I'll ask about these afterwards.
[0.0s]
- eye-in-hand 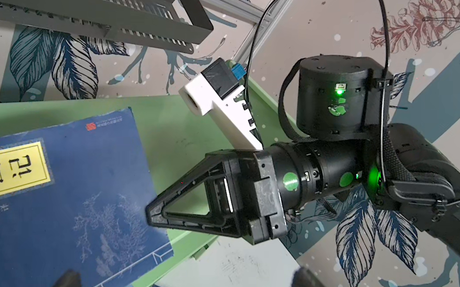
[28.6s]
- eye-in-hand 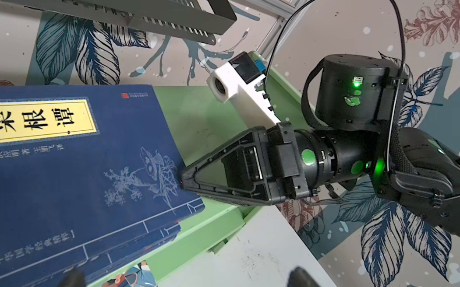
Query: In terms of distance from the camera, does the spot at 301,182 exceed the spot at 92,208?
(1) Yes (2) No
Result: 1
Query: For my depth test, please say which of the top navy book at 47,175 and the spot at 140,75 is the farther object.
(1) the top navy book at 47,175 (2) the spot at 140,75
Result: 2
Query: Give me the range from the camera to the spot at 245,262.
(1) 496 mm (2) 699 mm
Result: 2
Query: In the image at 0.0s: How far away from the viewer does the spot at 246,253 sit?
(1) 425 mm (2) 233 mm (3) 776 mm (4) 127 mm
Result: 3
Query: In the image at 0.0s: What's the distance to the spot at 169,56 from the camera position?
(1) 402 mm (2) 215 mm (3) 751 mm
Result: 3
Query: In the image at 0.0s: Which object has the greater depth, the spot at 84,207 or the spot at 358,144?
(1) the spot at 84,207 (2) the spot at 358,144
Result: 2
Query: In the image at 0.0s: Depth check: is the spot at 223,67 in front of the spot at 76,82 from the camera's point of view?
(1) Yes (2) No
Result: 1
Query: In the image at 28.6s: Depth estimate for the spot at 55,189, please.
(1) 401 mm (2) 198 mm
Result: 2
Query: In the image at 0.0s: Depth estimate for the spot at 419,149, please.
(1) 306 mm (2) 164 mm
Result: 1
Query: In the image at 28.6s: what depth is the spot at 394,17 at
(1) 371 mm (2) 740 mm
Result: 2
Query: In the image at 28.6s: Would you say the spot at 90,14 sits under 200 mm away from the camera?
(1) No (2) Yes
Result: 1
